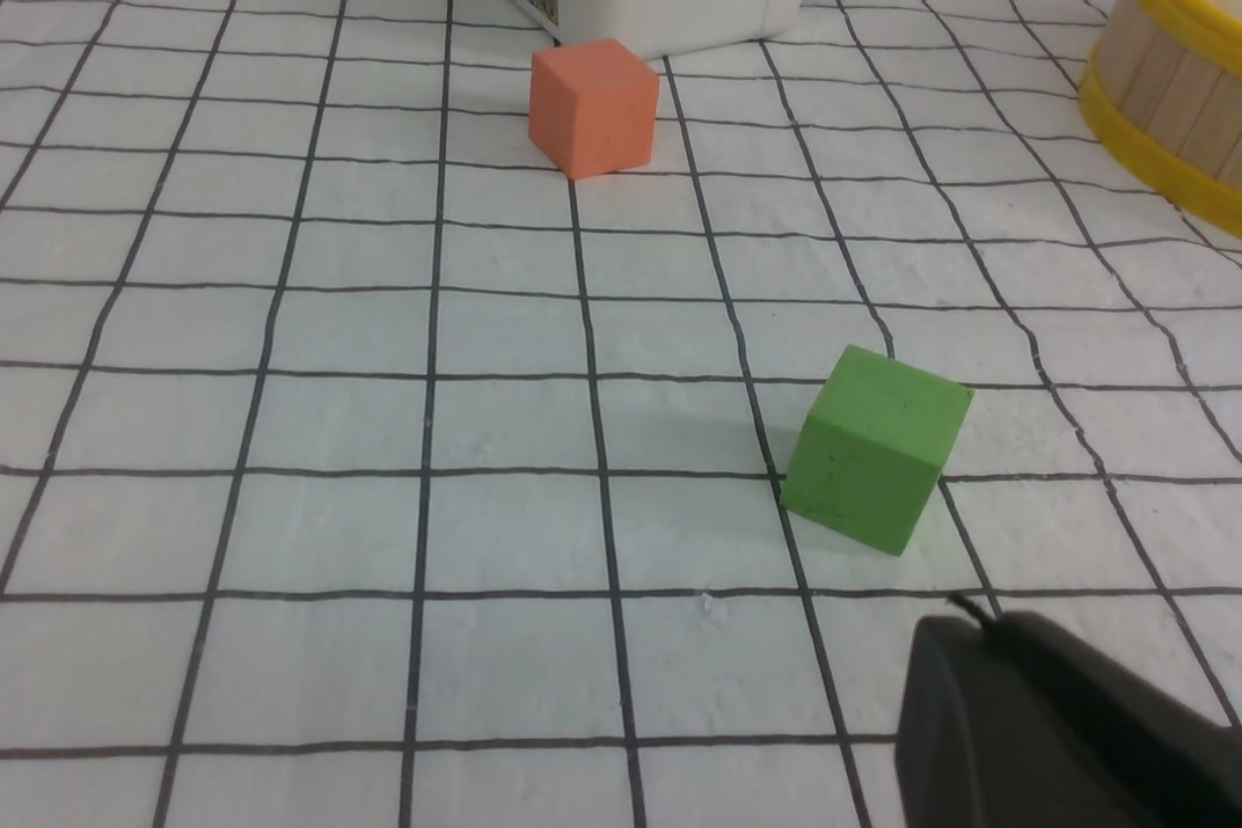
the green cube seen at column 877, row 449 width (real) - 4 centimetres
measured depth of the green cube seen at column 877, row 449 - 28 centimetres
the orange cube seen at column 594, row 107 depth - 41 centimetres
